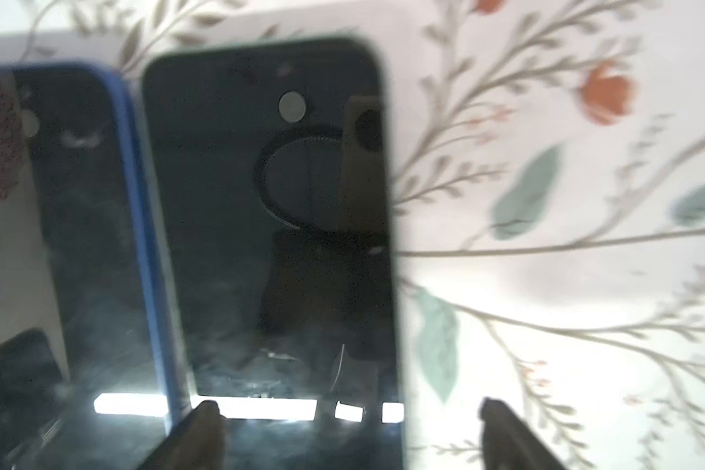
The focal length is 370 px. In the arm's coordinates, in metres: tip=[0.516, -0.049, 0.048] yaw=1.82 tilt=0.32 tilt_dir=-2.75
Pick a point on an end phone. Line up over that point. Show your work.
End phone: pixel (280, 262)
Spot straight below the gripper: (352, 371)
Gap right in the image ≈ -0.022 m
Gap up in the image ≈ 0.032 m
Image right, in the arm's axes = (cos(yaw), sin(yaw)) = (cos(1.82), sin(1.82)) = (-0.247, 0.969)
Image up, in the arm's axes = (-sin(yaw), cos(yaw)) = (-0.969, -0.247)
Move = gap right × image right + gap up × image up = -0.022 × (-0.247, 0.969) + 0.032 × (-0.969, -0.247) = (-0.026, -0.029) m
Goal = tip + move = (0.516, -0.049) + (-0.026, -0.029) = (0.490, -0.078) m
Length of the move = √((-0.026)² + (-0.029)²) = 0.039 m
Lined up before moving (within 0.02 m)? 0.039 ≥ 0.02, so no
